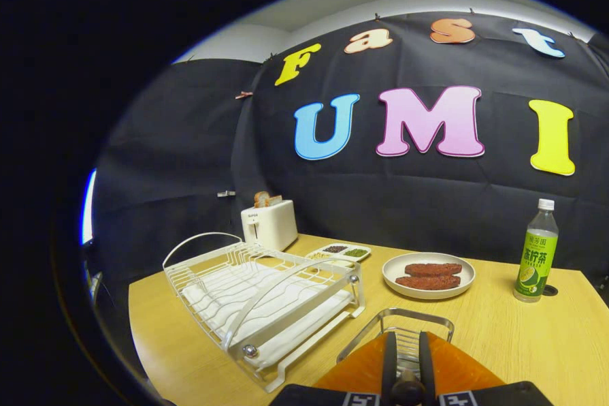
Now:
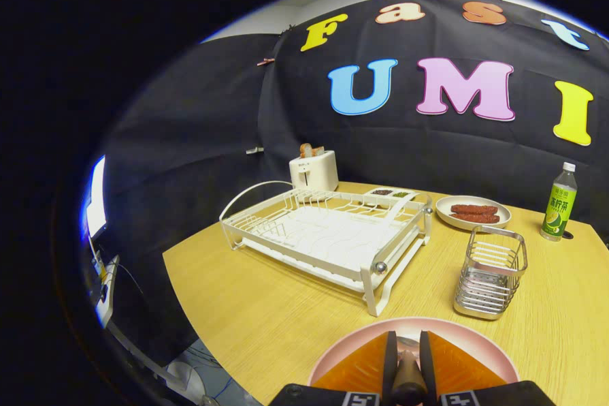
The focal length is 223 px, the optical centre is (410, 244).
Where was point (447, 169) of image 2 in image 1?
[409, 219]
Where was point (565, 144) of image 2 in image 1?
[544, 176]
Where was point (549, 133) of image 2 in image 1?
[525, 166]
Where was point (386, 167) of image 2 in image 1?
[345, 220]
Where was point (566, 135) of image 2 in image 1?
[545, 165]
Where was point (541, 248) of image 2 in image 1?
[511, 315]
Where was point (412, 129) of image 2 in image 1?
[372, 175]
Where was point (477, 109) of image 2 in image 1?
[441, 145]
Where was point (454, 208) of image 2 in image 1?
[408, 269]
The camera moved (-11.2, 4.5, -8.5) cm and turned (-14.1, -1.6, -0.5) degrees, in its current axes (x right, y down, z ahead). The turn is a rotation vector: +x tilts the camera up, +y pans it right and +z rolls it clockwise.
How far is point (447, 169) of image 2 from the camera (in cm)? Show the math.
Match in image 1: (409, 219)
Lens distortion: too large to triangulate
Depth ≈ 73.7 cm
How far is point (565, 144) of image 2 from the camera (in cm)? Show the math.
Match in image 1: (544, 176)
Lens distortion: too large to triangulate
Depth ≈ 55.4 cm
